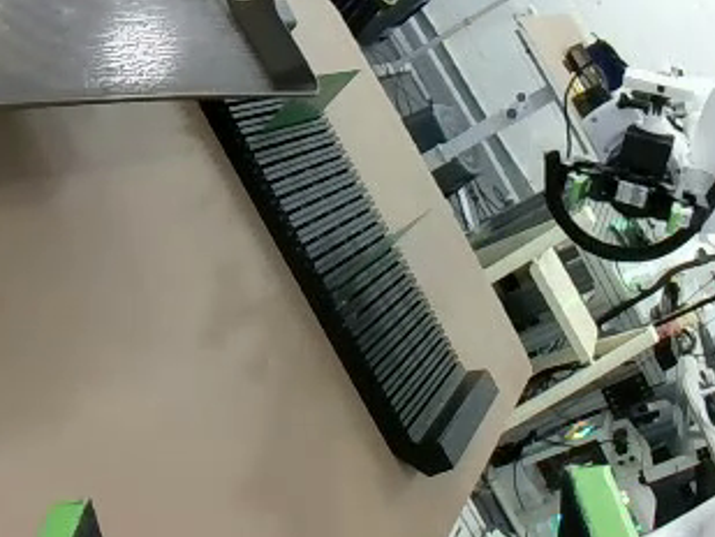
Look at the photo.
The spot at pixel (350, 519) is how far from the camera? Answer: 66 cm
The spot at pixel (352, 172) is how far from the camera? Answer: 89 cm
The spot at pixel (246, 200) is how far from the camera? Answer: 73 cm
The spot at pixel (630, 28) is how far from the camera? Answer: 331 cm
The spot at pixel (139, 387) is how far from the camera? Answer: 53 cm
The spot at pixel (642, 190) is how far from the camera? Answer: 87 cm
